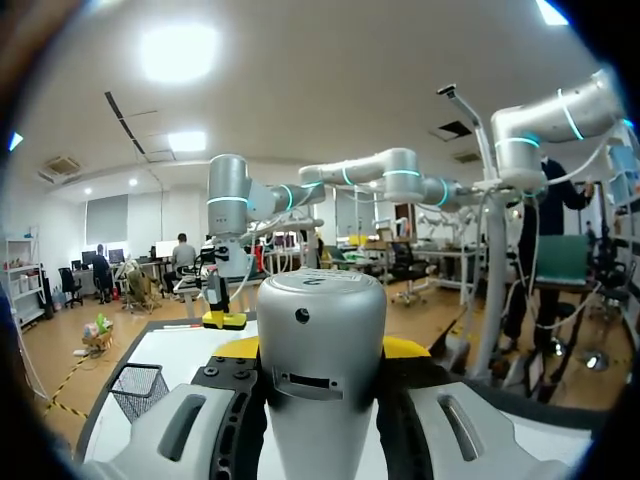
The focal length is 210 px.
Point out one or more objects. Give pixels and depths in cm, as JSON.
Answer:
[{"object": "probe", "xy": [320, 350], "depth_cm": 6.5}]

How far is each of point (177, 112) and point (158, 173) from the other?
2.039m

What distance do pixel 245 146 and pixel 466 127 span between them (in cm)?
355.9

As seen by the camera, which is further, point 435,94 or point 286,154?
point 286,154

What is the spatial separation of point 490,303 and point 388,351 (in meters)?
0.999

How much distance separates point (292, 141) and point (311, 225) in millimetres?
1821

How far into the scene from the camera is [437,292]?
123.52 inches

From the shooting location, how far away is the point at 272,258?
492.8cm

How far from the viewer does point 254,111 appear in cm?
214.0

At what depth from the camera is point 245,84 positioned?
1589mm

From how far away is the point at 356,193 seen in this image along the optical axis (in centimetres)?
504.0

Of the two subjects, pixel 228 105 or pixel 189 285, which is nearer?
pixel 189 285

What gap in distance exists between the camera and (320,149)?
3507 millimetres

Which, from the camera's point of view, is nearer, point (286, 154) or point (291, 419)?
point (291, 419)

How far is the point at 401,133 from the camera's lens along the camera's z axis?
2832 mm

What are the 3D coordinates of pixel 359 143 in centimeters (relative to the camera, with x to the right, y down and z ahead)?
(58.2, -177.2, 326.8)

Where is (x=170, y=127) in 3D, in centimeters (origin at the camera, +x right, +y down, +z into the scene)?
(-209.5, -162.7, 194.2)

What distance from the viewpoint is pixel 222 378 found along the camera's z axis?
2.42 inches
